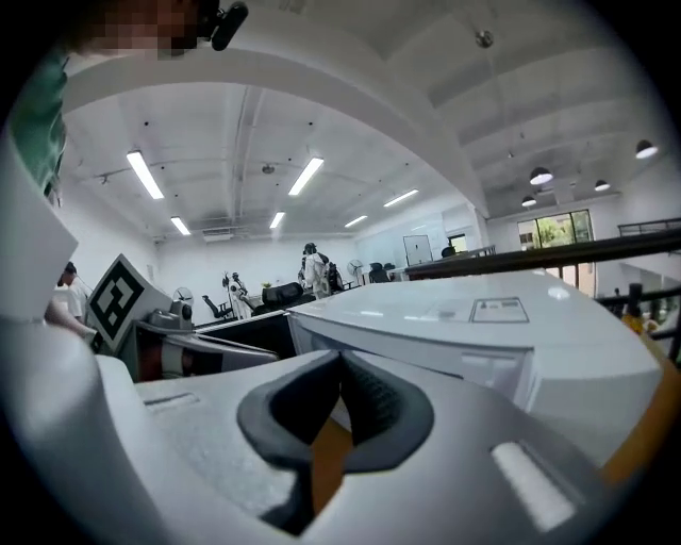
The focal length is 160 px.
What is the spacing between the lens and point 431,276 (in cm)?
84.0

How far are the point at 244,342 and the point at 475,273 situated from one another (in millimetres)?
894

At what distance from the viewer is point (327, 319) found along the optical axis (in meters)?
0.20

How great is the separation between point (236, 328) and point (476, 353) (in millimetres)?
331

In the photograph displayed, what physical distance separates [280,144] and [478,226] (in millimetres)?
4904

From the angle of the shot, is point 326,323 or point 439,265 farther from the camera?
point 439,265

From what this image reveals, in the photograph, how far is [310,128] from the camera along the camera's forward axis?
2.03 m

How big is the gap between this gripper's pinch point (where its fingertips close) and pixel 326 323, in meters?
0.10

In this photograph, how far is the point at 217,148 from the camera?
5.805 ft

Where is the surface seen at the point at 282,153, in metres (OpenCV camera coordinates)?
(-1.054, -2.075, 2.401)

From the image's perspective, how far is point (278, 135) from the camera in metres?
2.01

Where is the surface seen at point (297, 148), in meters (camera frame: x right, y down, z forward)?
(-0.779, -2.146, 2.381)

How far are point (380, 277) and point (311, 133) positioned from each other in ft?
8.74

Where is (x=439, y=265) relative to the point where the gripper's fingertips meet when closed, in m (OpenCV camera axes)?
(0.543, -0.075, 0.684)

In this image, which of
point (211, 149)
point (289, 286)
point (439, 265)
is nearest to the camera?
point (439, 265)

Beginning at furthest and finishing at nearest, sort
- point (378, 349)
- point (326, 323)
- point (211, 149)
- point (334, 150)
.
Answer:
point (334, 150), point (211, 149), point (326, 323), point (378, 349)

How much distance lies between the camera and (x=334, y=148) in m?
2.56

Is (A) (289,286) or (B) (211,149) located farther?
(B) (211,149)

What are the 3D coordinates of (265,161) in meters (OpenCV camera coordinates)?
(-1.397, -1.997, 2.451)

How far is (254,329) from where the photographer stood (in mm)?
267

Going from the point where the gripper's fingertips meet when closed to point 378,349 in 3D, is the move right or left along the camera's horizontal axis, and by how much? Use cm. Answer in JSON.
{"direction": "right", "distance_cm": 4.4}

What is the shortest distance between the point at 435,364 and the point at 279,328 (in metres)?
0.27

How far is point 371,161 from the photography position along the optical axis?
303.6cm

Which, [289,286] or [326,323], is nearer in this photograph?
[326,323]

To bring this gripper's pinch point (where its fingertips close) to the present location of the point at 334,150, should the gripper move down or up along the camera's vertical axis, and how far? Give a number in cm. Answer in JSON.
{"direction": "up", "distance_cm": 230.1}

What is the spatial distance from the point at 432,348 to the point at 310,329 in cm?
18.5

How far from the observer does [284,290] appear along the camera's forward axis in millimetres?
1332
